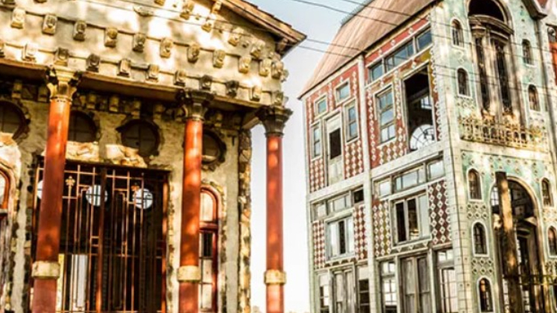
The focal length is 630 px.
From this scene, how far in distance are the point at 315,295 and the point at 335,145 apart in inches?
247

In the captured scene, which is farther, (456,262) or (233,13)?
(456,262)

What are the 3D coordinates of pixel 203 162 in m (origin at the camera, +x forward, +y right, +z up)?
(14.43, -1.68, -0.13)

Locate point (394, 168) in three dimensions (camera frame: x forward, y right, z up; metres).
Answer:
(22.02, 4.04, -0.40)

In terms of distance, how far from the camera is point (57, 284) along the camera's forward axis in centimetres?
1271

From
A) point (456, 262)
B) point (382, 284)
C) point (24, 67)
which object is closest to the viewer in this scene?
point (24, 67)

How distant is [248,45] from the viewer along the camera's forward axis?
1426 cm

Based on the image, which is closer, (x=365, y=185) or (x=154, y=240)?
(x=154, y=240)

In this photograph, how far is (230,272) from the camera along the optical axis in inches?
556

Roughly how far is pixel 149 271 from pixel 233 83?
4400mm

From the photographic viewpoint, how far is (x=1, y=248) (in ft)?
40.3

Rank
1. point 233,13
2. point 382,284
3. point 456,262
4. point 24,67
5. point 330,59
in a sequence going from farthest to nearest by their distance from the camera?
point 330,59
point 382,284
point 456,262
point 233,13
point 24,67

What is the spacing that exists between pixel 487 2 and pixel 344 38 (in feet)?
25.2

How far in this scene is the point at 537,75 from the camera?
22174 mm

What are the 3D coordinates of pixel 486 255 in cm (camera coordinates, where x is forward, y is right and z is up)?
(1898, 630, -299)

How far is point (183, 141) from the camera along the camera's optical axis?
14389 mm

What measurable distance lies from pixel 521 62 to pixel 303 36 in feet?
35.2

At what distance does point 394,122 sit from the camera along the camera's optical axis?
22.4 m

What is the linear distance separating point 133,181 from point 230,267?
2852 mm

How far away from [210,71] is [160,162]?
229 cm

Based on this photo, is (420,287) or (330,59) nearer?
(420,287)

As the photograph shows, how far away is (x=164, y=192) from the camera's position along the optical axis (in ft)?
46.0

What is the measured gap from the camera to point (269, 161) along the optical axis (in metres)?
13.9
